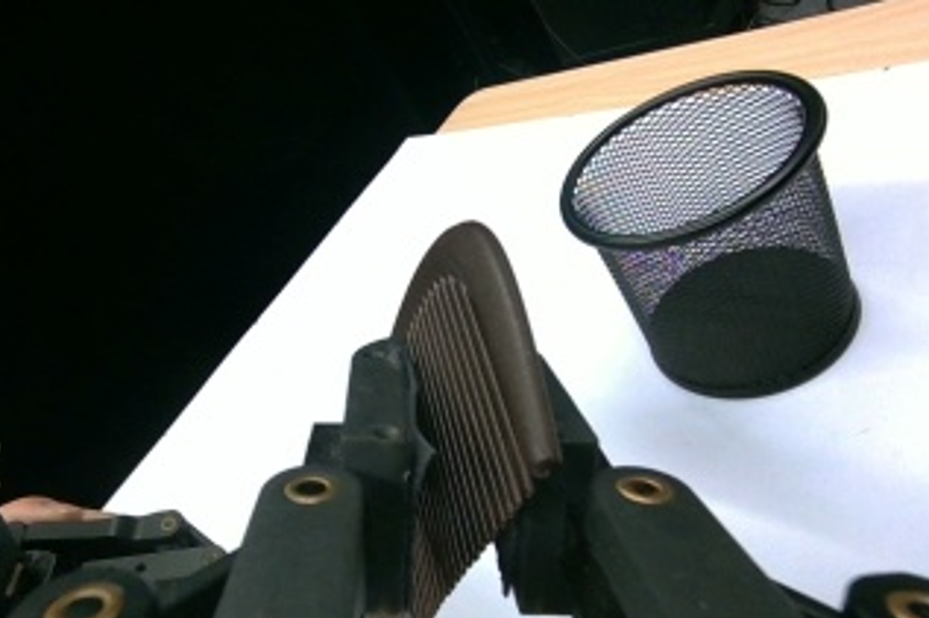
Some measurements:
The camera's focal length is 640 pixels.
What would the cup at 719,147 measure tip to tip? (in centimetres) Roughly 12.6 cm.
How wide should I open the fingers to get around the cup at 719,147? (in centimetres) The cup at 719,147: about 7.7 cm.
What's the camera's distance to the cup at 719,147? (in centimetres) Its depth is about 25.2 cm.
